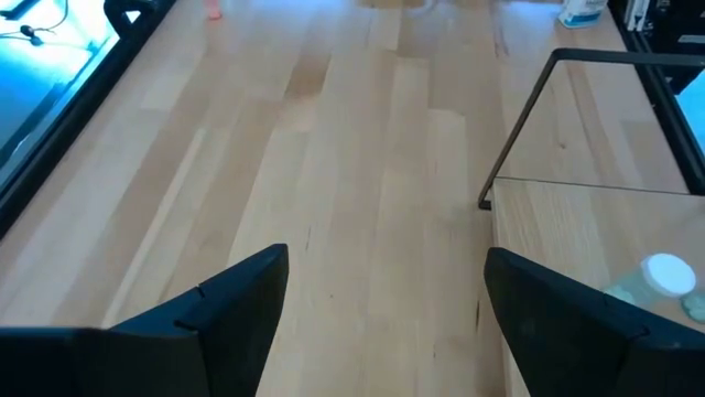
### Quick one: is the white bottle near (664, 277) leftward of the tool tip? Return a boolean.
false

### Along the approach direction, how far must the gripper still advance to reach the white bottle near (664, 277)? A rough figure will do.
approx. 0.09 metres

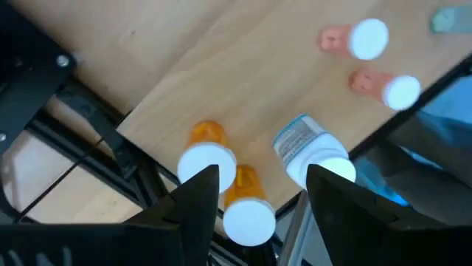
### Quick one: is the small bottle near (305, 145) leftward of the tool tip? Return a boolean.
false

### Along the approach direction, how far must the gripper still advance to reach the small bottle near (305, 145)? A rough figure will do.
approx. 0.08 metres

